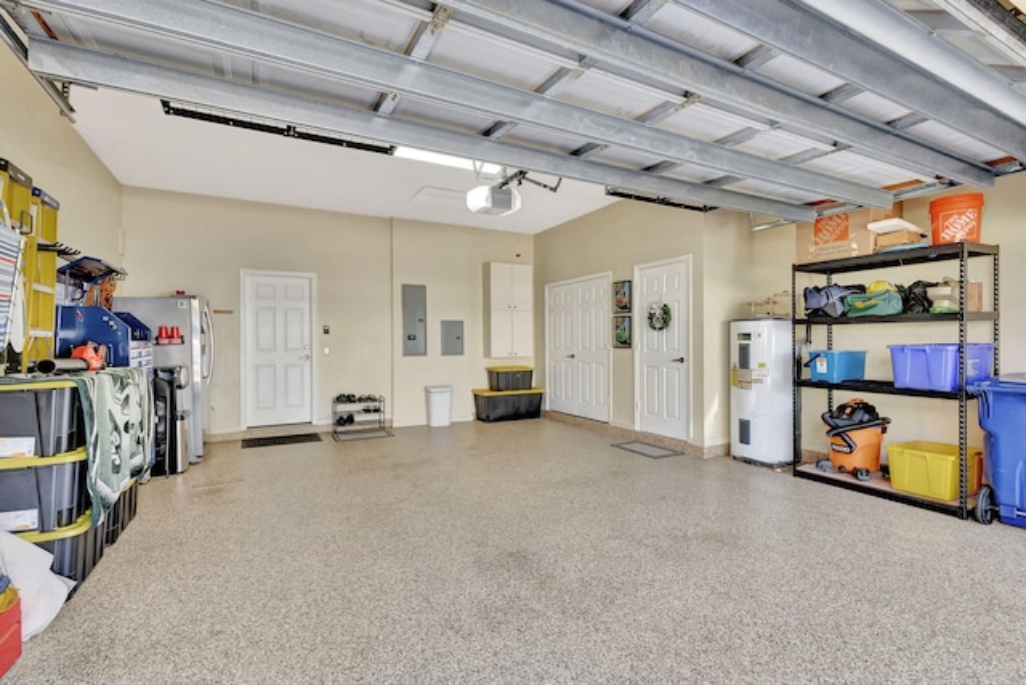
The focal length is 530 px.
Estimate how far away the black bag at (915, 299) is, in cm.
409.0
